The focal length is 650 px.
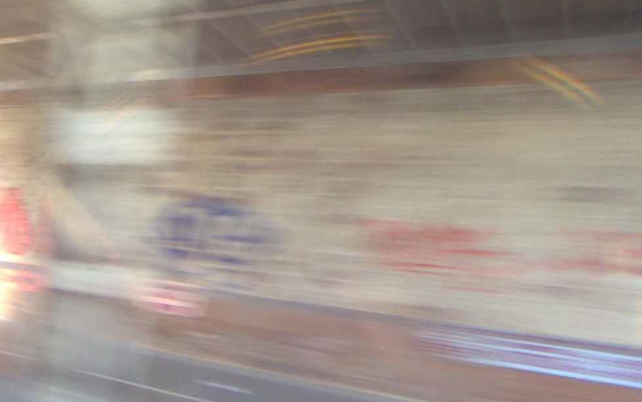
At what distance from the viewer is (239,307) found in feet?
30.5

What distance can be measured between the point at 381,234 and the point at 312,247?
0.98m

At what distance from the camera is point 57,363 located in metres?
2.72

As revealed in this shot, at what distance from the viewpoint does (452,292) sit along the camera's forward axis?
840 cm

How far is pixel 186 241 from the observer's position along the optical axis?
393 inches

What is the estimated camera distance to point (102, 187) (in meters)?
3.20

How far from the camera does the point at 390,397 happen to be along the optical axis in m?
8.31

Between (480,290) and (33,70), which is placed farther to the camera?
(480,290)

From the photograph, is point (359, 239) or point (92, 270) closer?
point (92, 270)

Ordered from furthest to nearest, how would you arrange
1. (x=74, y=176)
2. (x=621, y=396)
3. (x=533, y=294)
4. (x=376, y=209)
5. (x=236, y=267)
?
(x=236, y=267), (x=376, y=209), (x=533, y=294), (x=621, y=396), (x=74, y=176)

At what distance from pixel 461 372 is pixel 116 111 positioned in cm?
605

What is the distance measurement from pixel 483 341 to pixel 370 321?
1.39 m

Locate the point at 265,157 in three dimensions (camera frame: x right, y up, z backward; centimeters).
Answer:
(-81, 61, -965)

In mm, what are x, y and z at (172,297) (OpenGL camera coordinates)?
(-2282, -1399, -9763)

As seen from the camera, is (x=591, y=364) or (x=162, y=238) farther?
(x=162, y=238)

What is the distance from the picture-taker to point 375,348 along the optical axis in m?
8.45

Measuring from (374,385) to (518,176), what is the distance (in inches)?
118

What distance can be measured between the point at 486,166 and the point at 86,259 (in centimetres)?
630

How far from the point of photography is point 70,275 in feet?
9.22

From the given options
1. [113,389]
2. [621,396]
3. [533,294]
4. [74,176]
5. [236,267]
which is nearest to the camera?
[74,176]

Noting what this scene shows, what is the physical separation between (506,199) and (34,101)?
6.46 metres

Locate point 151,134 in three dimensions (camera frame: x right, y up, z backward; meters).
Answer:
(-2.76, 1.06, -10.53)

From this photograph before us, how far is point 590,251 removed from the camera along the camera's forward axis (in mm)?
7925
